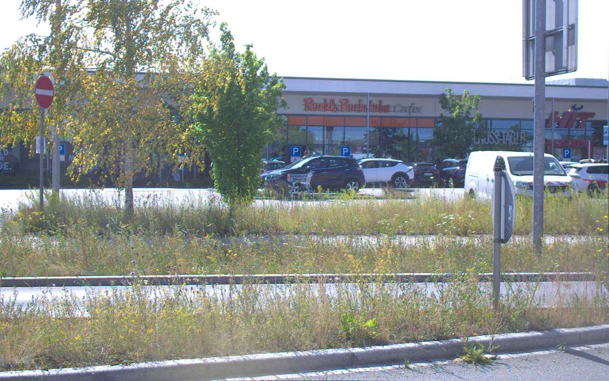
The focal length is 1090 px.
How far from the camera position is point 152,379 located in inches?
271

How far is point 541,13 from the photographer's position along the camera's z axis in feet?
53.7

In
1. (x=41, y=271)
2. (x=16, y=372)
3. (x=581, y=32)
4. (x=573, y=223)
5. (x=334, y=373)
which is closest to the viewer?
(x=16, y=372)

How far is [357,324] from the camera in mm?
7921

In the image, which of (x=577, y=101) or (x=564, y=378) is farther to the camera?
(x=577, y=101)

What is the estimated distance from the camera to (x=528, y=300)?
867 centimetres

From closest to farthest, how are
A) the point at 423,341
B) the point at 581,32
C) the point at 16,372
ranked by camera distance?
the point at 16,372
the point at 423,341
the point at 581,32

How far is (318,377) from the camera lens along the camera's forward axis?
733 centimetres

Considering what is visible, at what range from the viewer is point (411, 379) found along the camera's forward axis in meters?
7.22

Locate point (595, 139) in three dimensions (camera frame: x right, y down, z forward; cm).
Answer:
(2039, -323, 7562)

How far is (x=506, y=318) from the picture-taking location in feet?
27.7

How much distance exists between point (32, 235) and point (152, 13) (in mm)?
6657

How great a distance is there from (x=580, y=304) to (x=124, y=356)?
4112mm

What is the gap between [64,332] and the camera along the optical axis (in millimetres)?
7295

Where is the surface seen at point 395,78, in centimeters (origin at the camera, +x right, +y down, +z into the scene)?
(572, -659, 6663)

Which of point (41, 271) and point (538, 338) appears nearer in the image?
point (538, 338)

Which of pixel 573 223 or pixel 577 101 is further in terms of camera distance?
pixel 577 101

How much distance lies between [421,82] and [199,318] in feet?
198

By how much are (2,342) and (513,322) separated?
12.8 ft

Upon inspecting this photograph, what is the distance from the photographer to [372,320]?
311 inches

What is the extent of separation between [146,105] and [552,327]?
13685 mm

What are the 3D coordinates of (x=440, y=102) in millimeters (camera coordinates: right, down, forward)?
(9185, -5541, 72389)

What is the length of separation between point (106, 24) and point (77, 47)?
145 centimetres
